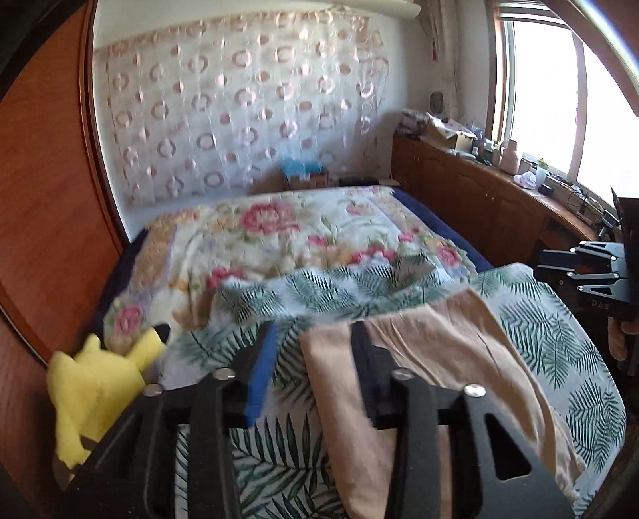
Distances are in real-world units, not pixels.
dist the spot at column 217, row 189 to the spot at column 437, row 194 = 1.64 m
dist the spot at column 292, row 117 to the spot at column 137, row 132 = 1.19 m
dist the spot at column 333, row 77 to the spot at column 359, row 207 = 1.17 m
distance camera to the spot at column 419, row 91 = 1.60 m
the spot at column 333, row 77 z-depth = 1.43 m
the spot at column 292, row 117 distance from lens = 1.58 m
